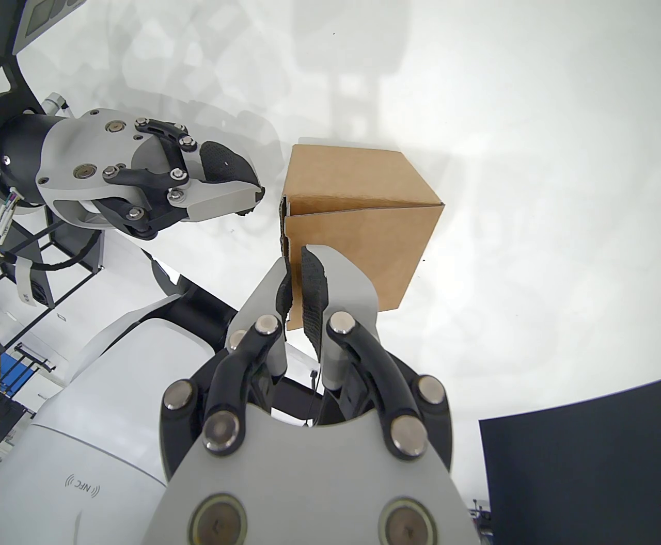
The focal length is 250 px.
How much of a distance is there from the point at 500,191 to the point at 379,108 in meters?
0.107

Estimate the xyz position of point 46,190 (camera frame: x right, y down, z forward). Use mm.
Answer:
(-171, -48, 145)

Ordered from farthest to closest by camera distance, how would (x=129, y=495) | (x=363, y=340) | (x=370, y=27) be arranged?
1. (x=129, y=495)
2. (x=370, y=27)
3. (x=363, y=340)

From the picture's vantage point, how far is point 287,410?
1.360 meters

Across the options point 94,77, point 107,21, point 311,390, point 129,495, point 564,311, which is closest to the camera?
point 107,21

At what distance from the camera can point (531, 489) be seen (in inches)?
25.05

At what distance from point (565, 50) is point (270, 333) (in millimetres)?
211

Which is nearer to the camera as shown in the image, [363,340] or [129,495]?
[363,340]

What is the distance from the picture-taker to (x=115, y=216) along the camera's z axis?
16.4 cm

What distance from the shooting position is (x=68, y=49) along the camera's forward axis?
18.1 centimetres

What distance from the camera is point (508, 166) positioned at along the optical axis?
0.533ft

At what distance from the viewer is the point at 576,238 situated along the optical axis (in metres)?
0.177

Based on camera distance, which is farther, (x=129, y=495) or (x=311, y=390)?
(x=311, y=390)

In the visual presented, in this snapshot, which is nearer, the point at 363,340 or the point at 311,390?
the point at 363,340

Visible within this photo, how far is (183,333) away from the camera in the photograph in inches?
17.15

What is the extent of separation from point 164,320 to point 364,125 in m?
0.441

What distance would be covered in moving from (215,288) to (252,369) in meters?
0.295

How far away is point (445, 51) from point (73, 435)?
51.5 cm

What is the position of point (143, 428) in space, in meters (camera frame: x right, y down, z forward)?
(-0.231, 0.214, 0.316)

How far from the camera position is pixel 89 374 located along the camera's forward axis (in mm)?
320

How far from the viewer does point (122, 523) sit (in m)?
0.255

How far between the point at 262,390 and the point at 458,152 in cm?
18.8

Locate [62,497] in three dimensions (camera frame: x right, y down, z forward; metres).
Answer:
(-0.280, 0.254, 0.236)
